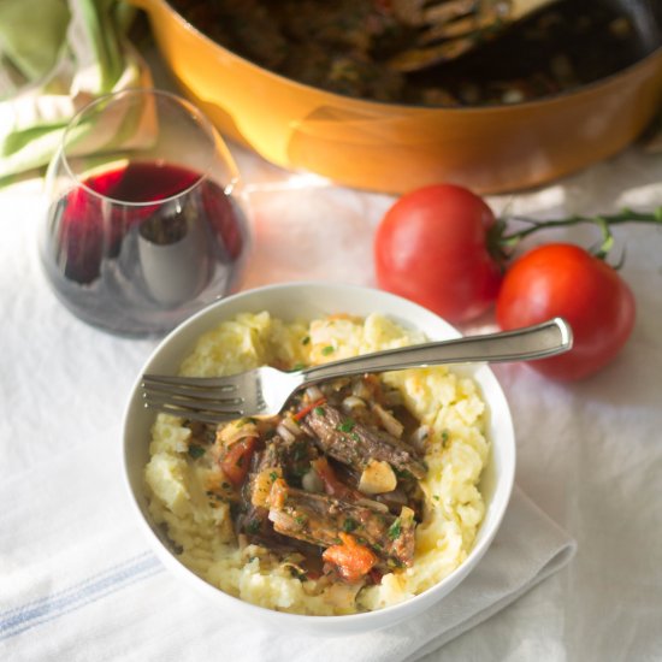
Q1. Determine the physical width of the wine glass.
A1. 3.8 in.

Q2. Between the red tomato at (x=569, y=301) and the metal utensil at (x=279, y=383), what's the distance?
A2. 6.1 in.

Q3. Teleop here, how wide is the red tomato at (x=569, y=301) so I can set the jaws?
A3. 2.6 in.

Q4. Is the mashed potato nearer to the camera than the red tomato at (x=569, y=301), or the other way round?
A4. The mashed potato.

